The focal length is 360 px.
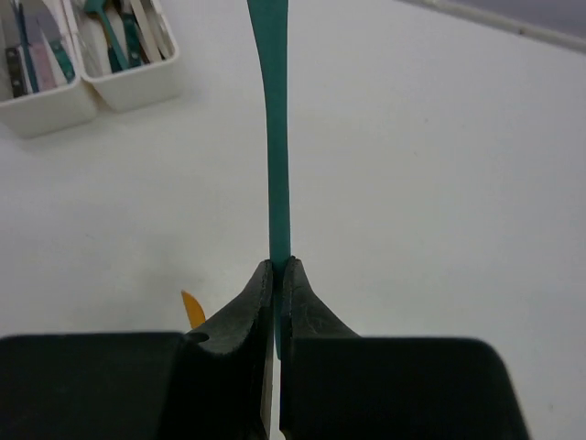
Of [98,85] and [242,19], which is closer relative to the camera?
[98,85]

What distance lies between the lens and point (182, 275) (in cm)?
34.0

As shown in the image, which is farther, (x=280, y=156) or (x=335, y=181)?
(x=335, y=181)

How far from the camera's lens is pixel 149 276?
1.110ft

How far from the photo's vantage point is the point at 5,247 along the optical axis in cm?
34.3

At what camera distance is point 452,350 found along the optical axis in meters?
0.033

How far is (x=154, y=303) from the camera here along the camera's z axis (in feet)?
1.078

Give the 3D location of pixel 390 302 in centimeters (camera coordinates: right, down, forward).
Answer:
(9.0, 7.5, 33.9)

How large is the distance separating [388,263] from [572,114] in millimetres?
314

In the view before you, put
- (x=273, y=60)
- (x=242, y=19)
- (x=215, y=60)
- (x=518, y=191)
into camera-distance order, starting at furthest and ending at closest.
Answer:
1. (x=242, y=19)
2. (x=215, y=60)
3. (x=518, y=191)
4. (x=273, y=60)

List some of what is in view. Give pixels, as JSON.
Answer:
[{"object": "slim teal plastic utensil", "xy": [273, 137]}]

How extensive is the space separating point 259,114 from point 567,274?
0.364 metres

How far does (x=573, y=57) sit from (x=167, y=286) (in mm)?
580

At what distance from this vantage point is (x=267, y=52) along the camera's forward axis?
0.109 metres

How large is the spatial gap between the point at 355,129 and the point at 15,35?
0.428m

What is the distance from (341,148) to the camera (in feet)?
1.323

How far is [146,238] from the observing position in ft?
1.156

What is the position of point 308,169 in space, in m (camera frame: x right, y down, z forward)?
(0.014, -0.058, 0.391)
